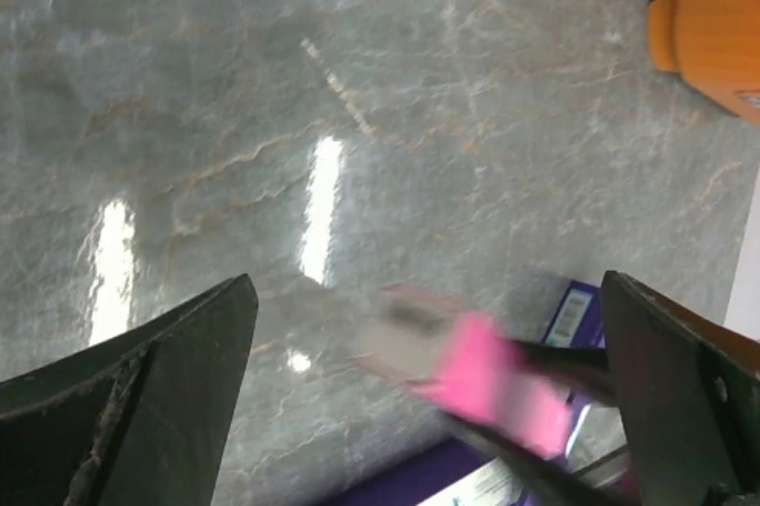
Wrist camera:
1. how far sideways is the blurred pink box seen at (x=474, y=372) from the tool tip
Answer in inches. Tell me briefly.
I'd say 0.7 inches to the right.
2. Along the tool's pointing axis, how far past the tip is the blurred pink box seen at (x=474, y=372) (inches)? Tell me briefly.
About 0.7 inches.
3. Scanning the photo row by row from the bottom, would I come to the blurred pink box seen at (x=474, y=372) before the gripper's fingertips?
Yes.
